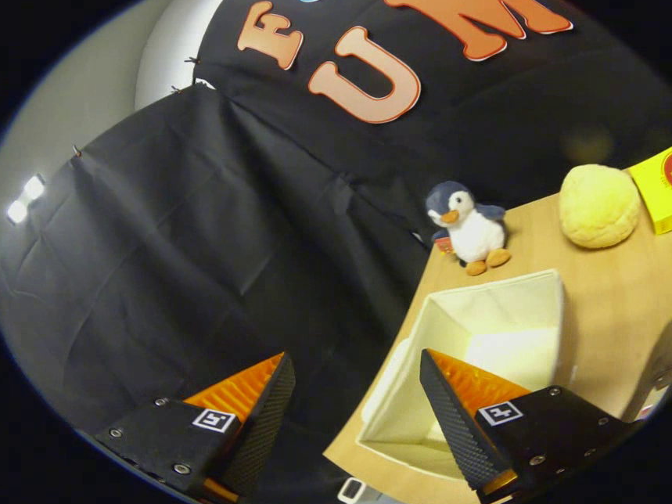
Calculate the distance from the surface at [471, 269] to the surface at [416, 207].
Approximately 45.5 centimetres.

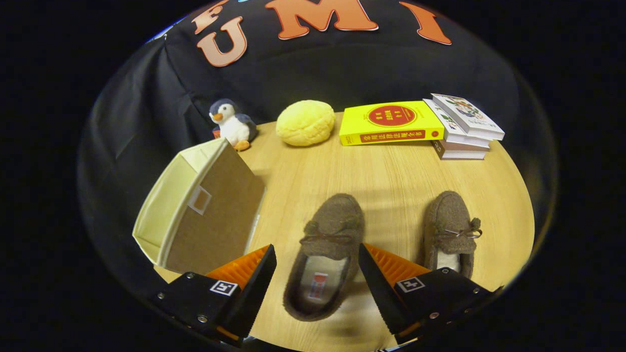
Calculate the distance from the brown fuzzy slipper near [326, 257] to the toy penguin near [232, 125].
Approximately 53.0 centimetres.

